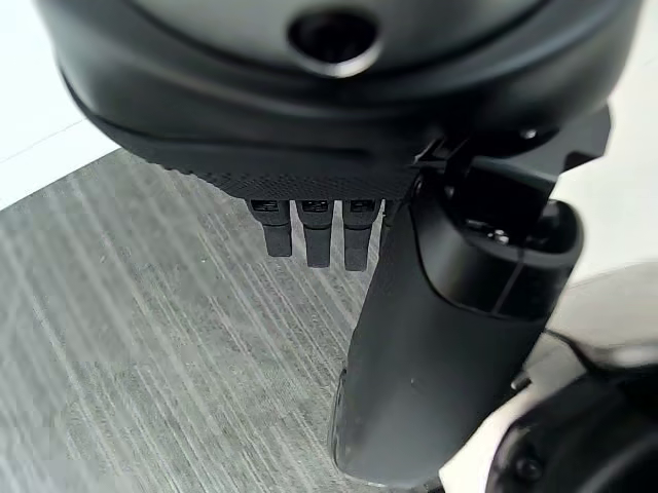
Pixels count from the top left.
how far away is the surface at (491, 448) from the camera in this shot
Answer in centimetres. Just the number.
10.5
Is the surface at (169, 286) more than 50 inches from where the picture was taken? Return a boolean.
false
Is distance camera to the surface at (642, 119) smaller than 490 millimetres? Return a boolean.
true
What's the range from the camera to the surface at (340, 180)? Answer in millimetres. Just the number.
68
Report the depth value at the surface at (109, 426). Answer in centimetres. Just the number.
52.5
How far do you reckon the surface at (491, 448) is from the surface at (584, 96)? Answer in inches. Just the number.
4.2
